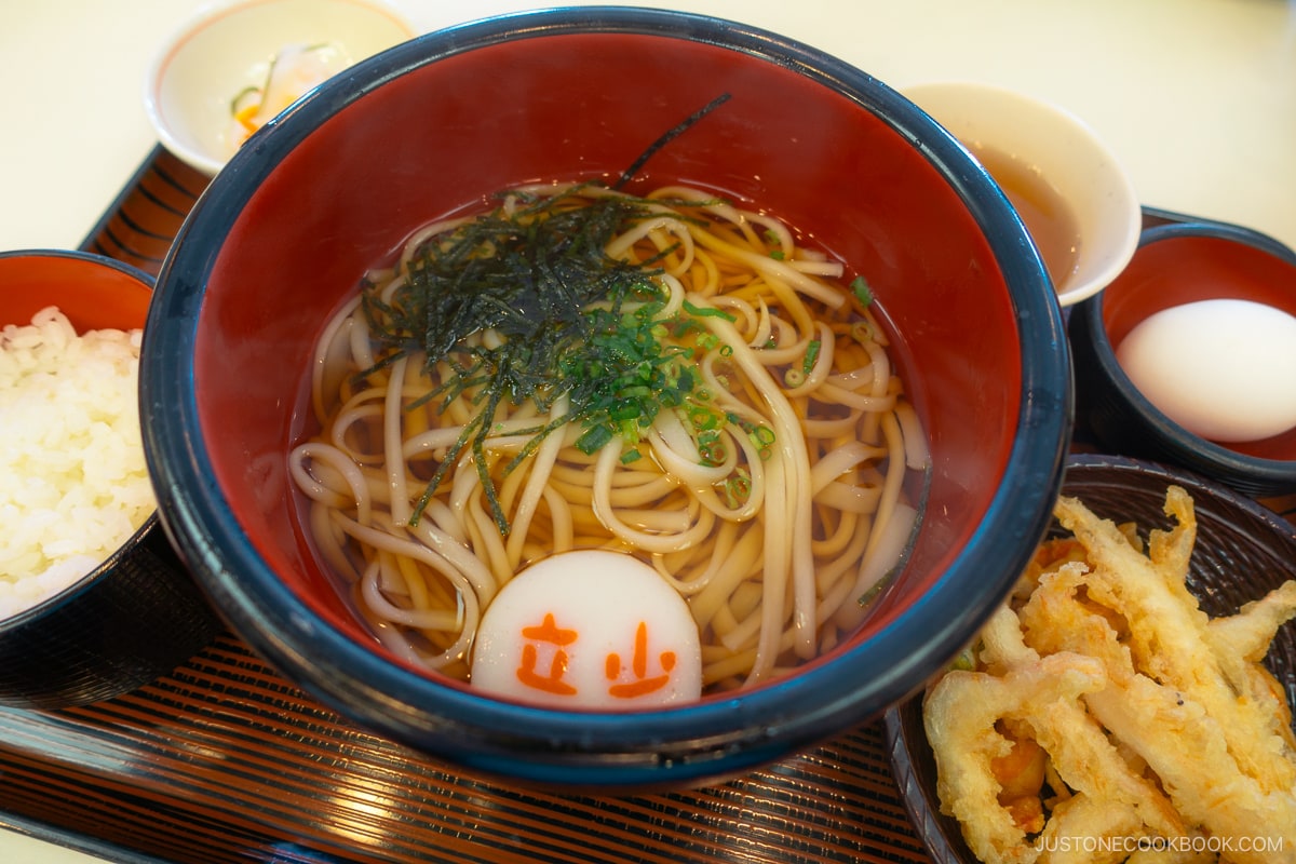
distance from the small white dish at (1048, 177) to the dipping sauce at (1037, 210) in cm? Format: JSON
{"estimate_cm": 1.0}
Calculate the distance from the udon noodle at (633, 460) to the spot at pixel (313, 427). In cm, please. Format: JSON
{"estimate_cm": 7.8}
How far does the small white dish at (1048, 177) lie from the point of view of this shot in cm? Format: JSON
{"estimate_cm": 30.2}
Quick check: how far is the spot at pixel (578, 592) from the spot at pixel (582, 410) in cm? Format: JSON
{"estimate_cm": 4.5}
